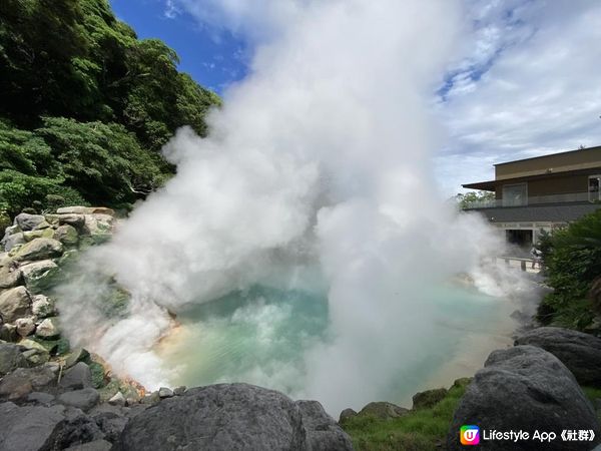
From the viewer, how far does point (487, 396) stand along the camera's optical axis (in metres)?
3.04

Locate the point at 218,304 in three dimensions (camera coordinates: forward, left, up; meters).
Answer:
(9.79, 2.60, -2.50)

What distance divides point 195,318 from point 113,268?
2.65m

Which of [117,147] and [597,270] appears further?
[117,147]

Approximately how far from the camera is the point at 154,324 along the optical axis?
7977 millimetres

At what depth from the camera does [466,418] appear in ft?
10.1

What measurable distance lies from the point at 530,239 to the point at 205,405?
21723 millimetres

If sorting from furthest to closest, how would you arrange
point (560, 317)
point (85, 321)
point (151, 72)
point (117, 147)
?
point (151, 72) → point (117, 147) → point (85, 321) → point (560, 317)

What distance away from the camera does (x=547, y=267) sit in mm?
9055

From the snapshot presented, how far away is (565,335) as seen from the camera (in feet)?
16.3

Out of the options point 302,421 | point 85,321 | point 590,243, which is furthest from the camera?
point 85,321

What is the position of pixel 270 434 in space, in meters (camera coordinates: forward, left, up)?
(2.18, 0.21, -1.48)

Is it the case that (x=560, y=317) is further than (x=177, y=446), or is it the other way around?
(x=560, y=317)

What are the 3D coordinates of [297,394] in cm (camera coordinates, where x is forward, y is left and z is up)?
(631, 5, -346)

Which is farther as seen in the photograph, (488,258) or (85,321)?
(488,258)

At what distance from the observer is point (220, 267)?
9.75 meters

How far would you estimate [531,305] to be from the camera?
988 cm

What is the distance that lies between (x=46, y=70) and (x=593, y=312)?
62.2 feet

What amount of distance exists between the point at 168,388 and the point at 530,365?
6.06 metres

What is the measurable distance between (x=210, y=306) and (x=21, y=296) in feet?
14.7

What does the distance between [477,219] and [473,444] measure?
17162 mm

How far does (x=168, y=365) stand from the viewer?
695 cm

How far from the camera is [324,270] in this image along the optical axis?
36.8 ft
